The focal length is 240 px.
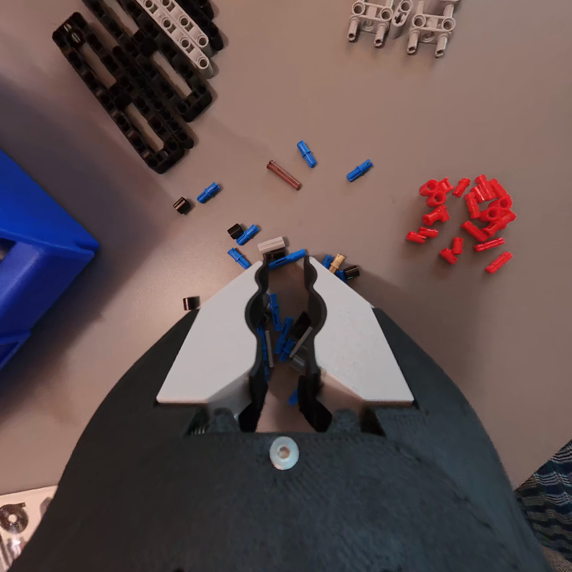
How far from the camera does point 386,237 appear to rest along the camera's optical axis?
150 millimetres

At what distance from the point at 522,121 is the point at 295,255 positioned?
0.154 meters

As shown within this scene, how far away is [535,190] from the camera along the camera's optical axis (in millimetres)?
143

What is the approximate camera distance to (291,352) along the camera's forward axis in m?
0.155

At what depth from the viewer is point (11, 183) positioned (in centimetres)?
13.2

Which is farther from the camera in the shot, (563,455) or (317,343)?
(563,455)

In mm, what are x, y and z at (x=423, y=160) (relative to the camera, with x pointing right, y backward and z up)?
(84, -146, 76)

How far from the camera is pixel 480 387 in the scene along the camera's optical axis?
15.1 cm

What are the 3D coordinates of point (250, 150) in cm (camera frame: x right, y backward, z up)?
(-2.3, -15.3, 8.6)

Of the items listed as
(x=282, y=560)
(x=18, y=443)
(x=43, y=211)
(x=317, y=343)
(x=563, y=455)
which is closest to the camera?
(x=282, y=560)

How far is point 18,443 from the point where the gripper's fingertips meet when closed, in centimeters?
23.4

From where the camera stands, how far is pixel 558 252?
5.65 inches

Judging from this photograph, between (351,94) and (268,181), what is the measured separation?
72 millimetres

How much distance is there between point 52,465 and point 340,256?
9.89 inches

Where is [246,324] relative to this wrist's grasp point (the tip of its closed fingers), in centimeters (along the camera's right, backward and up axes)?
(-1.5, 6.5, -2.9)

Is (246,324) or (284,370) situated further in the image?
(284,370)

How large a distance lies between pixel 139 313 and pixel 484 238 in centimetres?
22.3

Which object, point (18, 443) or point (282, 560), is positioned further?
point (18, 443)

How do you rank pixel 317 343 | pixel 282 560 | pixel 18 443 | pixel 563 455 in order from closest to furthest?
pixel 282 560, pixel 317 343, pixel 18 443, pixel 563 455

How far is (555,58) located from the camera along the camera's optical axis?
13.8cm

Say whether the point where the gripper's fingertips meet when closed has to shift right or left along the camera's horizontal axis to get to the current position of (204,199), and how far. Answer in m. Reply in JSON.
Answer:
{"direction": "left", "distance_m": 0.052}

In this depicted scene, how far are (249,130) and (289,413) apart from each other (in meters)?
0.186

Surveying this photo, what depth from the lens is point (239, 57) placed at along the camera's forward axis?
14.9cm

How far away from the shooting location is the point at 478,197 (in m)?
0.141

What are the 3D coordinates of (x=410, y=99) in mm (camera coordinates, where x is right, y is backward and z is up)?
(75, -145, 112)

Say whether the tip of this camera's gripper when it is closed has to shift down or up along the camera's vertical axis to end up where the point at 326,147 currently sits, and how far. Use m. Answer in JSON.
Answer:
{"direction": "up", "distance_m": 0.071}

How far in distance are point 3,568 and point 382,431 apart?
1.049ft
